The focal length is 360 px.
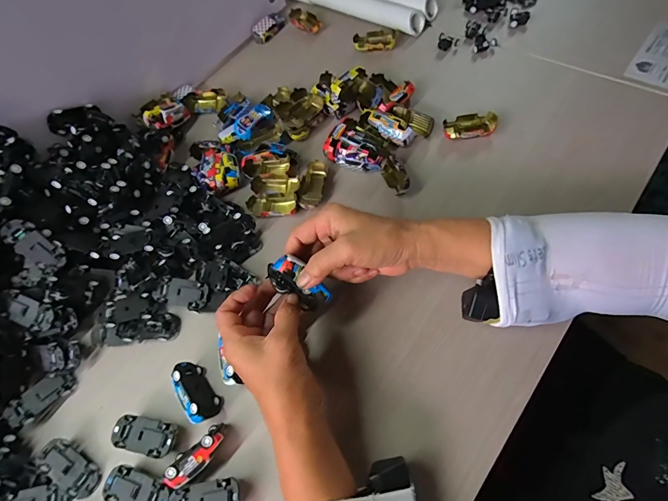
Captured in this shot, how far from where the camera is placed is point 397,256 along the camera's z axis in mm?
314

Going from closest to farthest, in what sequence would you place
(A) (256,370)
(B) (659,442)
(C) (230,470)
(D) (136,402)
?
(B) (659,442) < (A) (256,370) < (C) (230,470) < (D) (136,402)

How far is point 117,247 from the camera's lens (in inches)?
15.99

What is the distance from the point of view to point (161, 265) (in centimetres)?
40.9

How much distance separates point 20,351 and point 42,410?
0.226 ft

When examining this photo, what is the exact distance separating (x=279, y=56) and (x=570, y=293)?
1.719 feet

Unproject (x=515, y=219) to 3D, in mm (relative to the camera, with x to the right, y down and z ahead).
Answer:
(161, -28, 321)

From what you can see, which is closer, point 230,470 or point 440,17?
point 230,470

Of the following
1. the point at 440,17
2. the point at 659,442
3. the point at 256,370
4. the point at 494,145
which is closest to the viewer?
the point at 659,442

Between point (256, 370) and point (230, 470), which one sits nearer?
point (256, 370)

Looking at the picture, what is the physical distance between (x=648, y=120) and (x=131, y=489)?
664 millimetres

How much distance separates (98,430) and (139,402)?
0.046 m

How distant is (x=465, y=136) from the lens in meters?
0.442

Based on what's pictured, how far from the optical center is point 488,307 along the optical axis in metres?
0.323

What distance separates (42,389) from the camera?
14.84 inches

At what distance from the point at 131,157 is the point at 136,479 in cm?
33.7

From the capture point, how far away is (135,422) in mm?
344

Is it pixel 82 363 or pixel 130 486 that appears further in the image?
pixel 82 363

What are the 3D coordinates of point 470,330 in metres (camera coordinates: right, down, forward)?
(0.130, 0.077, 0.344)

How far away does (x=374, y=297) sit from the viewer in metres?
0.382

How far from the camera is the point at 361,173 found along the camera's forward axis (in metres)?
0.455

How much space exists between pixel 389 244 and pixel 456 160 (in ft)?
0.665

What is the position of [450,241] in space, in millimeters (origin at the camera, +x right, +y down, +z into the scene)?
(102, -8, 317)
